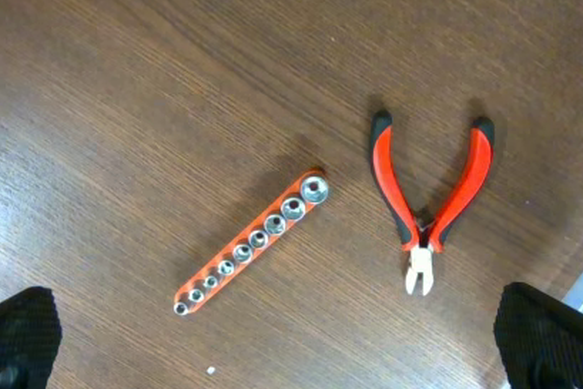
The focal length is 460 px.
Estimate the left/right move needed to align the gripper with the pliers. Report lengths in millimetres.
right by 86mm

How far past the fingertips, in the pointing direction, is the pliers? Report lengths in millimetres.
~151mm

